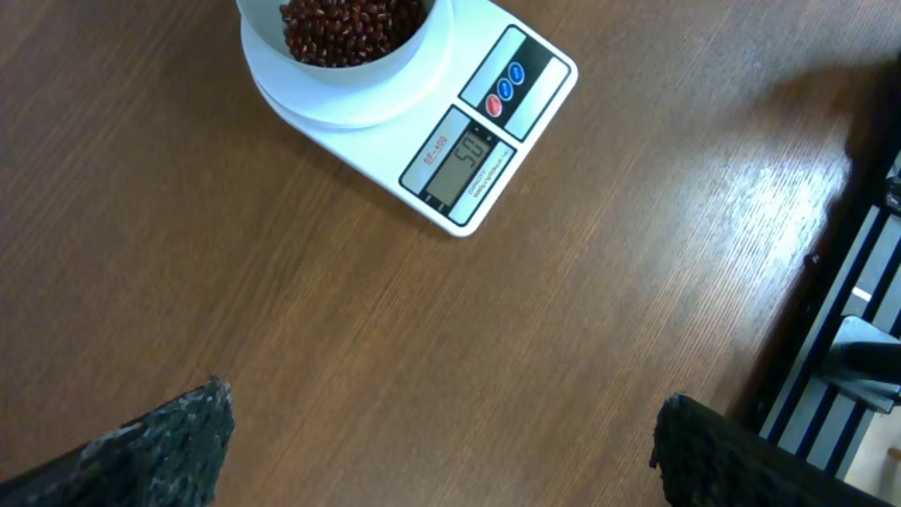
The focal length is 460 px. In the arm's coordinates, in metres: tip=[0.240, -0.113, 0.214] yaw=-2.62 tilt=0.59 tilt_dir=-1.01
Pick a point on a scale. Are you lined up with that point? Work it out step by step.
Scale: at (437, 128)
Where the gripper would land: (458, 346)
Gap right in the picture ≈ -0.015 m
Gap up in the picture ≈ 0.148 m
Picture right, in the arm's axes = (cos(yaw), sin(yaw)) = (cos(-2.62), sin(-2.62)) = (-0.867, -0.498)
Picture up, in the arm's axes = (-sin(yaw), cos(yaw)) = (0.498, -0.867)
Move = gap right × picture right + gap up × picture up = -0.015 × (-0.867, -0.498) + 0.148 × (0.498, -0.867) = (0.087, -0.121) m
Target = tip + move = (0.240, -0.113) + (0.087, -0.121) = (0.327, -0.234) m
Distance to move = √(0.087² + (-0.121)²) = 0.149 m
Lined up (within 0.02 m)? 0.149 ≥ 0.02, so no
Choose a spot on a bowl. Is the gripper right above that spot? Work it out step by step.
Bowl: at (370, 75)
Where the gripper would land: (458, 346)
Gap right in the picture ≈ -0.053 m
Gap up in the picture ≈ 0.163 m
Picture right, in the arm's axes = (cos(yaw), sin(yaw)) = (cos(-2.62), sin(-2.62)) = (-0.867, -0.498)
Picture up, in the arm's axes = (-sin(yaw), cos(yaw)) = (0.498, -0.867)
Move = gap right × picture right + gap up × picture up = -0.053 × (-0.867, -0.498) + 0.163 × (0.498, -0.867) = (0.127, -0.115) m
Target = tip + move = (0.240, -0.113) + (0.127, -0.115) = (0.367, -0.228) m
Distance to move = √(0.127² + (-0.115)²) = 0.171 m
Lined up (within 0.02 m)? 0.171 ≥ 0.02, so no
